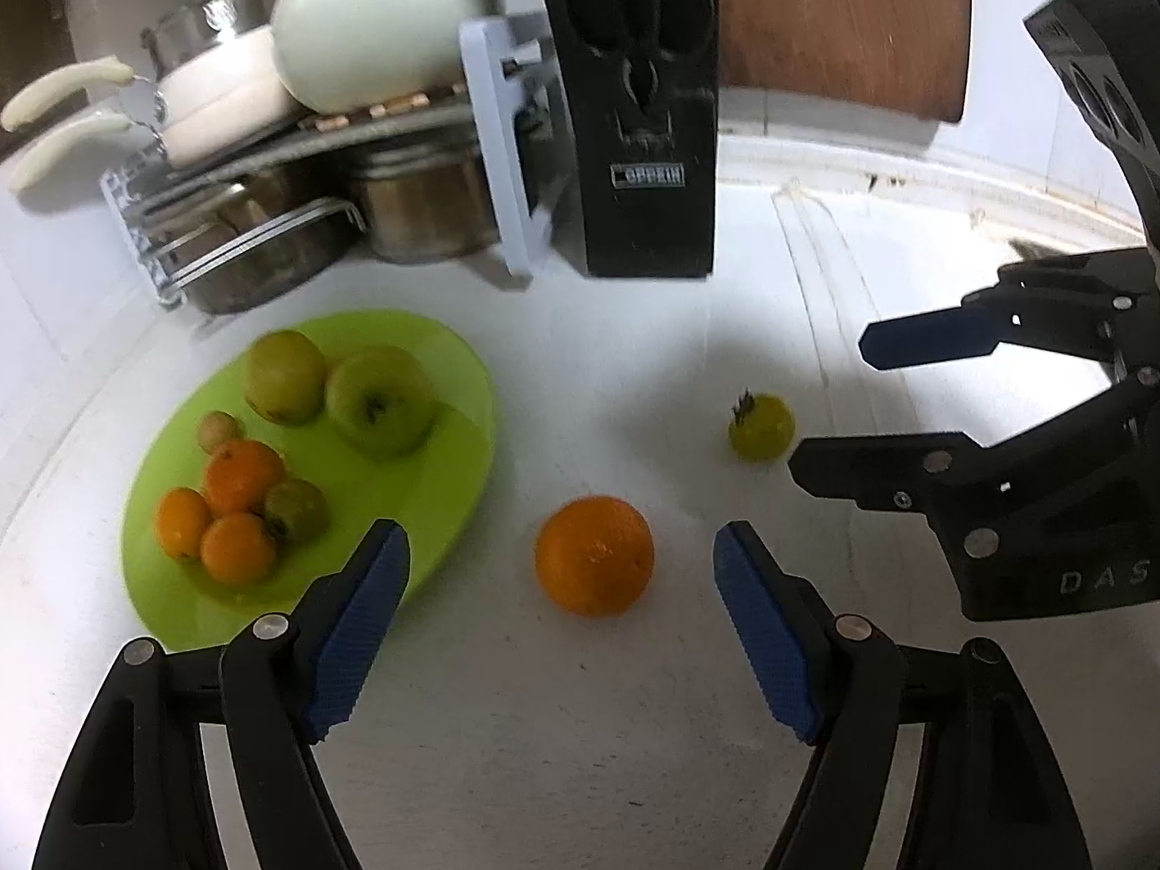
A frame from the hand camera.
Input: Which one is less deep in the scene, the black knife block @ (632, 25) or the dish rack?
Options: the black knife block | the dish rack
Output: the black knife block
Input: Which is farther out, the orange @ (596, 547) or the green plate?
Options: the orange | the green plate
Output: the green plate
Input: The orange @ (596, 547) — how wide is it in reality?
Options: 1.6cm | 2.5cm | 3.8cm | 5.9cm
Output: 3.8cm
